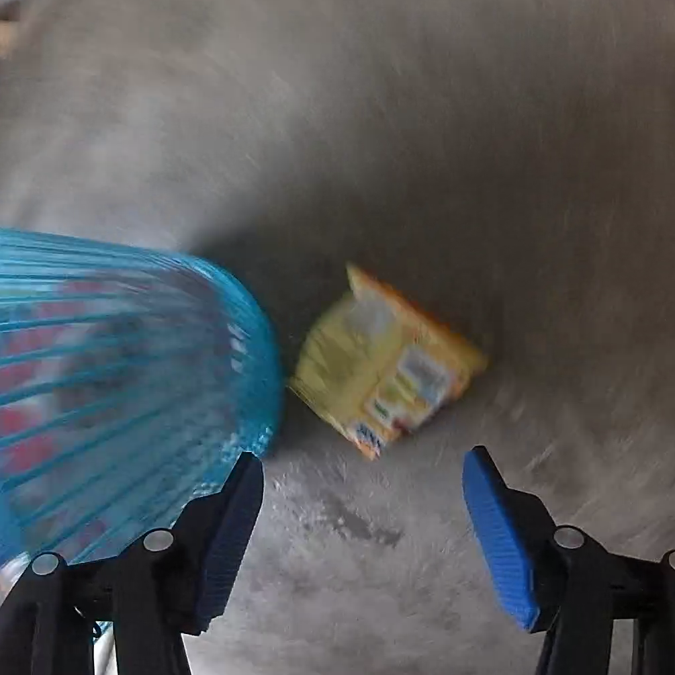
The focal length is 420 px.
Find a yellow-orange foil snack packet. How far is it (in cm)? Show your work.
Position in the image: (388, 365)
Edges: (313, 325), (436, 412)
Apparent size = sqrt((436 - 313)^2 + (412 - 325)^2) = 151 px
Physical size: about 8.8 cm
Distance from the camera = focal length * physical size / apparent size = 420 * 8.8 / 151 = 24.5 cm
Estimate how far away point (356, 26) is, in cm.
20.1
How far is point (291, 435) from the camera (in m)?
0.280
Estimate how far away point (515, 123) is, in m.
0.188
